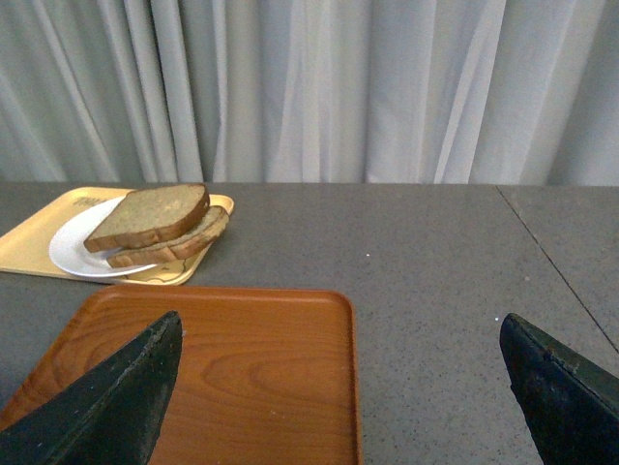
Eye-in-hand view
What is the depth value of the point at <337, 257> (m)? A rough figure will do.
about 0.52 m
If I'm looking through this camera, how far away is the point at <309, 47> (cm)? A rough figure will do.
about 56 cm
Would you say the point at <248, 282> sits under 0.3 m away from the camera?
nope
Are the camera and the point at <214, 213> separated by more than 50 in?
nope
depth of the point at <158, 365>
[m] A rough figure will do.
about 0.08 m
